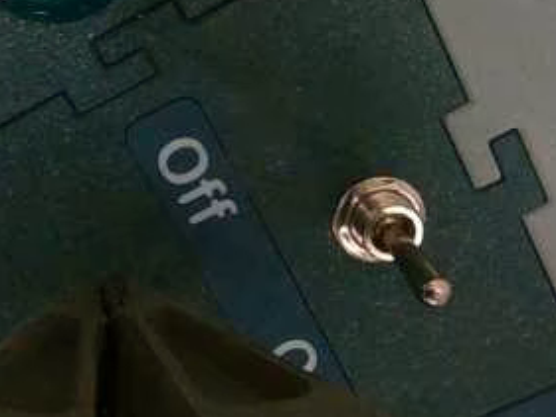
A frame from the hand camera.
Give the 3D distance separating the spot at pixel x=416, y=80 and the spot at pixel x=438, y=232. Use centimetres. Roughly is fine.
Answer: 3 centimeters or so.
Estimate the distance that separates the spot at pixel x=111, y=109 and the top switch @ x=390, y=230. Use centimetres. Roughly is fine.
Answer: Around 5 centimeters.
What's the distance between the spot at pixel x=6, y=321 and the spot at pixel x=287, y=277 (centimetres)? Roughly is fine.
Answer: The distance is about 6 centimeters.
The spot at pixel x=418, y=159 to the spot at pixel x=450, y=374, how far (centimetres)? Roughly is fine.
Answer: About 5 centimeters.
How far off is the top switch @ x=390, y=230 from whoever took this picture (centimetres)? Roughly is fine.
Answer: Depth: 16 centimeters.
Is the spot at pixel x=6, y=321 in excess of 6.5 centimeters from the lens? True or false?
Answer: True.
Distance from camera: which is greater, the spot at pixel x=450, y=374 or the spot at pixel x=111, y=109?
Answer: The farther one is the spot at pixel x=450, y=374.
What distance is the spot at pixel x=416, y=80 from the camera at (centimetres)? Roughly is fine.
Answer: Maybe 16 centimeters.
